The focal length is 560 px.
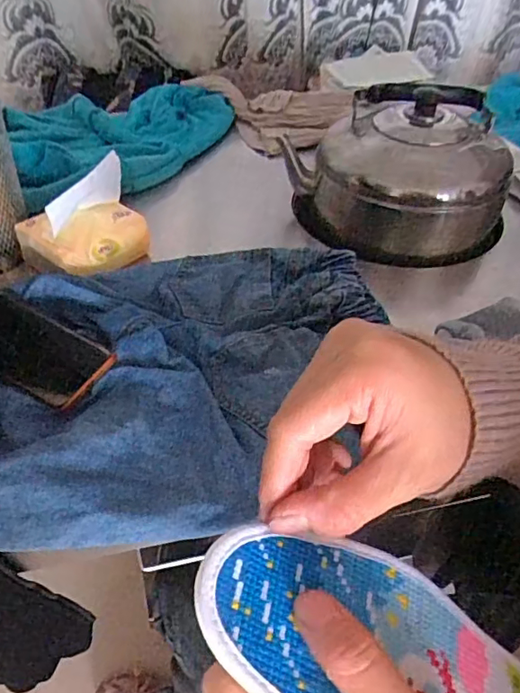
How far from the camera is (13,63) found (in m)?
1.500

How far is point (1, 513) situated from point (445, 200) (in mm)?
582

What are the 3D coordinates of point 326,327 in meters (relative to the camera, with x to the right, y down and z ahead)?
(0.065, -0.017, 0.563)

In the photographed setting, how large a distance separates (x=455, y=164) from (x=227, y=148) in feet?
1.172

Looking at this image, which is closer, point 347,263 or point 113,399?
point 113,399

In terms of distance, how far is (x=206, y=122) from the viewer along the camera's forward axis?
2.987 ft

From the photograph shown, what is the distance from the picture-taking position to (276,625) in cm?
18.6

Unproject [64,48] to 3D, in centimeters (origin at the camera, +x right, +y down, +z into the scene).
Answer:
(-51.2, -77.2, 150.9)

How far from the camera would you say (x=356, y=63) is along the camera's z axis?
156.9 centimetres

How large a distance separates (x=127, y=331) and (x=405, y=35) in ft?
6.163

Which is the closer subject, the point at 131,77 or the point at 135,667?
the point at 135,667

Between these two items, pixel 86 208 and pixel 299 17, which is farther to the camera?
pixel 299 17

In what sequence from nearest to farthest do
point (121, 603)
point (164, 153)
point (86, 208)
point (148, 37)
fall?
point (86, 208)
point (164, 153)
point (121, 603)
point (148, 37)

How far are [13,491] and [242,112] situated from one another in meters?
0.730

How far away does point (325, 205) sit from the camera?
743mm

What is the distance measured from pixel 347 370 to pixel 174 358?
0.370 metres

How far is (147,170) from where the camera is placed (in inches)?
33.03

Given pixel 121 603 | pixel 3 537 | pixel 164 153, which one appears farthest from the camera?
pixel 121 603

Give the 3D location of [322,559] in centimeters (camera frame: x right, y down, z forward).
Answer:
(2.4, 8.4, 21.2)

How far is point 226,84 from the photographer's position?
991 mm

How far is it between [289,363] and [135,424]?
0.501ft

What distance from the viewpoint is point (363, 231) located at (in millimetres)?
700

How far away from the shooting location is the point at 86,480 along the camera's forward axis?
435mm
